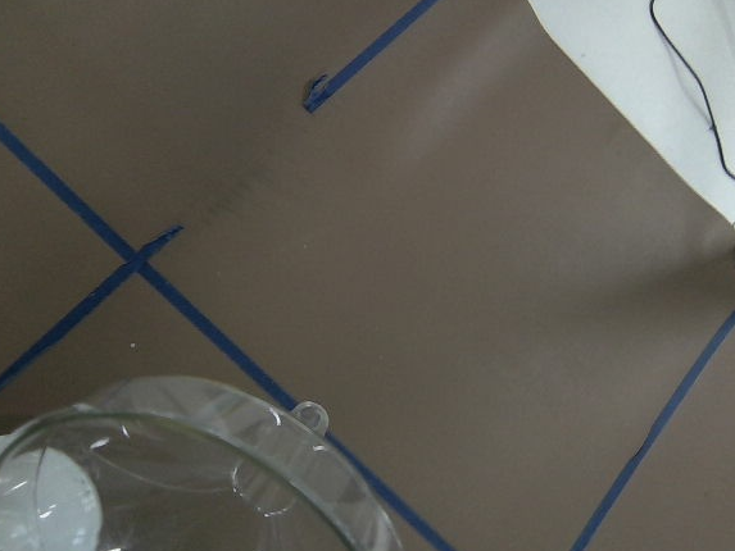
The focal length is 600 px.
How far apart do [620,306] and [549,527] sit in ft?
0.629

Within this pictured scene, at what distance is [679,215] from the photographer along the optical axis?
0.546m

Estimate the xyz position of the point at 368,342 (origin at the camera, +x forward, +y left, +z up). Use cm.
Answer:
(45.1, -0.1, -5.1)

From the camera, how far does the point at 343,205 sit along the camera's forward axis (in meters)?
0.462

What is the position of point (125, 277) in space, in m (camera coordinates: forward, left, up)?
(0.412, 0.169, -0.001)

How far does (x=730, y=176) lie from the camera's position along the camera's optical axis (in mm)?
705

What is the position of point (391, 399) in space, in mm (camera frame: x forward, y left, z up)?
(449, -18, -94)

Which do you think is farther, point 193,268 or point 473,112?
point 473,112

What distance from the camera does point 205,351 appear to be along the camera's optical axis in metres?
0.419

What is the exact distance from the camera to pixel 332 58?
1.570ft

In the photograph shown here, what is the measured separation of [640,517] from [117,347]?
16.94 inches

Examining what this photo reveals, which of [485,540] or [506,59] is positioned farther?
[506,59]

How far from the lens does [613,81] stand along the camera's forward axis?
0.680 meters

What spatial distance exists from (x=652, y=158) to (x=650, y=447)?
25.7 cm

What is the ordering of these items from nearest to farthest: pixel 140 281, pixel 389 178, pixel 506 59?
1. pixel 140 281
2. pixel 389 178
3. pixel 506 59

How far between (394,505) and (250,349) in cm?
15.7

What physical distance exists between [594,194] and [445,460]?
26.4 cm

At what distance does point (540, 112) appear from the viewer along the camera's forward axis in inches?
20.60

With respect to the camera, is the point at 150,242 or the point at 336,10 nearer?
the point at 150,242

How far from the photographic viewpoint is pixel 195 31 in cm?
45.2

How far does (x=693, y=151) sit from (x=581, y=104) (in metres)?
0.244

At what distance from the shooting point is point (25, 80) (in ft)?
1.358

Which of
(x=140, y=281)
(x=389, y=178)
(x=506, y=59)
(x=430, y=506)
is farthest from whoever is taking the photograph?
(x=506, y=59)
